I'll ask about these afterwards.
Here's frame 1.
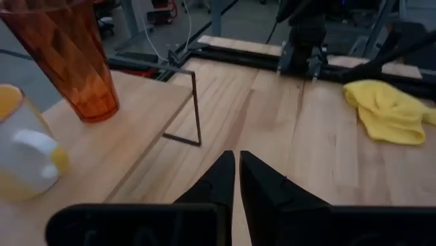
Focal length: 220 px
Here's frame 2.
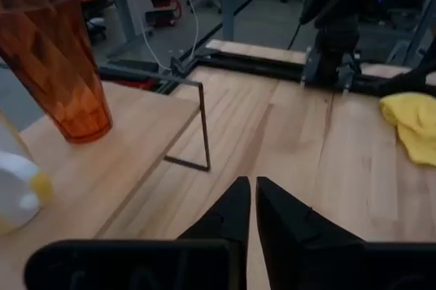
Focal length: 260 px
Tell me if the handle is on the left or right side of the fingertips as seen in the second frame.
Left.

